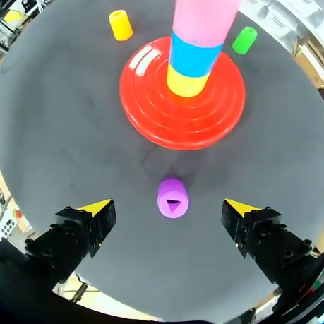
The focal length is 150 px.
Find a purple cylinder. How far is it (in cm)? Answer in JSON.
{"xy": [172, 198], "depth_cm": 13.9}
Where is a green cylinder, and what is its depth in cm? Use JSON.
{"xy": [244, 39], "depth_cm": 16.6}
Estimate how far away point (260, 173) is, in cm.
19.7
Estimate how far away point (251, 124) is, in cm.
19.8
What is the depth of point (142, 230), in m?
0.19
